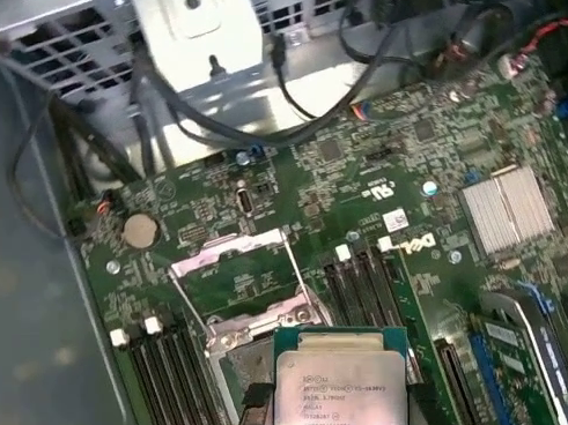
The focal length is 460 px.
the spot at (465,280) camera range ... 26.8 cm
the spot at (172,31) camera range ... 20.3 cm
the spot at (259,415) camera range ... 12.7 cm
the spot at (301,157) camera range ... 27.9 cm
the spot at (127,378) camera range ... 27.4 cm
